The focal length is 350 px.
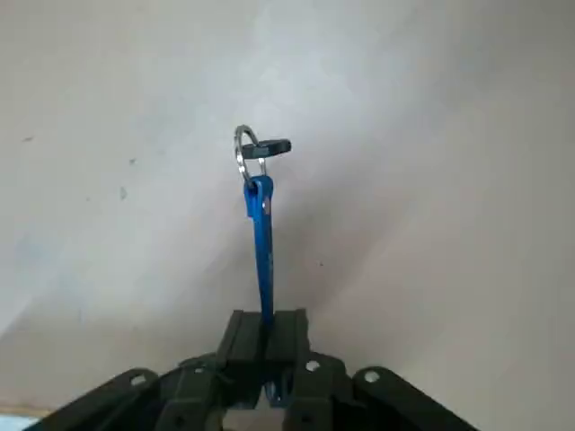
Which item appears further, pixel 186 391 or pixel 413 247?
pixel 413 247

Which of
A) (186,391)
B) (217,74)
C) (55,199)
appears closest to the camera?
(186,391)

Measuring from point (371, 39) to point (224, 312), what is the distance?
31.8 cm

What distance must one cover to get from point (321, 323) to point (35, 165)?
13.38 inches

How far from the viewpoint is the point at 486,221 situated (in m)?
0.371

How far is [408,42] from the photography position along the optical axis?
0.330m

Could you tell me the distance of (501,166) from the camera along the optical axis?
0.358 metres

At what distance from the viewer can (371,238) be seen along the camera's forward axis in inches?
14.62

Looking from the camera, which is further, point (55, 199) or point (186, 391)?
point (55, 199)

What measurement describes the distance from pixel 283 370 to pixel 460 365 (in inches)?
15.04

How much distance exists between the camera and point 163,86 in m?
0.332

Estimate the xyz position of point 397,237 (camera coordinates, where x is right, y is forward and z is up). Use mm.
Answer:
(115, 372, -20)

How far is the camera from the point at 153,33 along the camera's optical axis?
0.321m

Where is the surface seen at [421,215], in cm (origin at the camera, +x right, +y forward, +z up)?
(13.9, 36.7, 0.3)

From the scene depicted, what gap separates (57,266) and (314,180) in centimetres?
28.8

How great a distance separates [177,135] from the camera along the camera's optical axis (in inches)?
13.47

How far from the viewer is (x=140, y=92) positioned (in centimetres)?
33.3

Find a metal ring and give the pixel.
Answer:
(240, 155)
